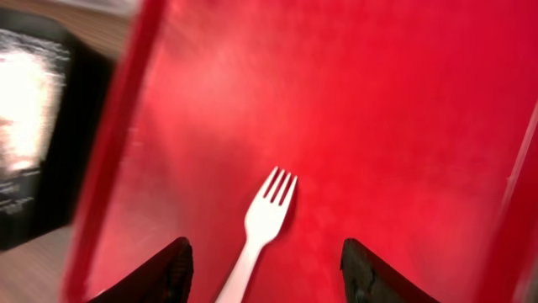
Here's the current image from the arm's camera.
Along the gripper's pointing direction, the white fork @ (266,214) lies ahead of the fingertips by 3.4 in.
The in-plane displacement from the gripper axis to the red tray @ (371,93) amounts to 2.8 in right and 1.1 in up.
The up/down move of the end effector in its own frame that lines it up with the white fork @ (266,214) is 2.0 in down.
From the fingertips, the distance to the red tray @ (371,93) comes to 5.4 in.
